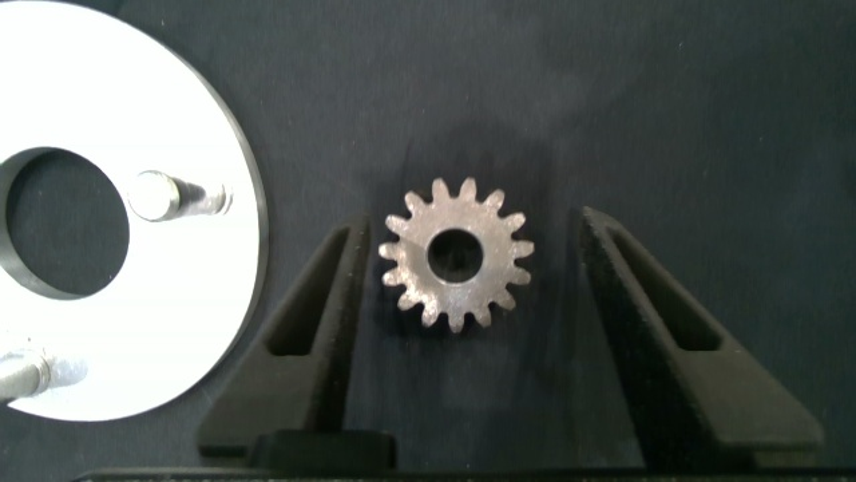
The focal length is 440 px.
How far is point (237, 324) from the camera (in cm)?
14.4
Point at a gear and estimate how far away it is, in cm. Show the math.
Position in the image: (450, 221)
Endpoints: (443, 312), (473, 180)
Span in the image = sqrt((473 - 443)^2 + (312 - 180)^2) = 135 px
Real span ≈ 3.6 cm
Depth = focal length * real span / span in the image = 440 * 3.6 / 135 = 11.7 cm
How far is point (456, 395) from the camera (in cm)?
14.9
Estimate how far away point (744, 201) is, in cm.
13.3
